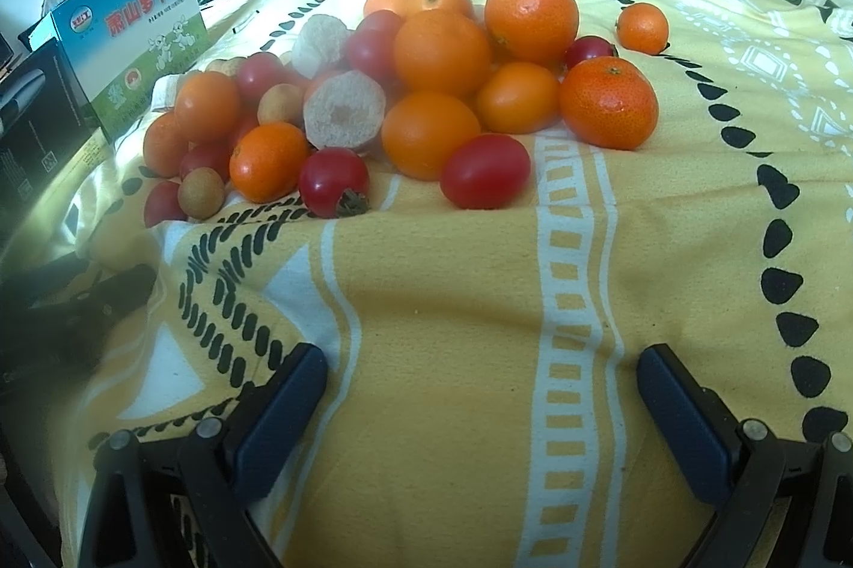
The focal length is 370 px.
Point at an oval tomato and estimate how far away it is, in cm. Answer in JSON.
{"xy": [486, 170], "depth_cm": 11.8}
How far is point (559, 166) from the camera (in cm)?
13.3
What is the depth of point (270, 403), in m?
0.071
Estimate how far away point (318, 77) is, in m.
0.156
